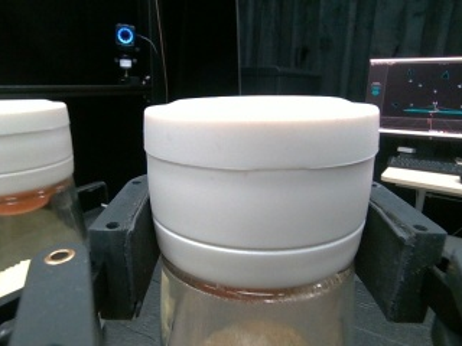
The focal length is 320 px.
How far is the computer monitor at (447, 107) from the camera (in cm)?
176.6
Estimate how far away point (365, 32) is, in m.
2.146
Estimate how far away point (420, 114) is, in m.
1.821
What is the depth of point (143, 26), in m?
1.127
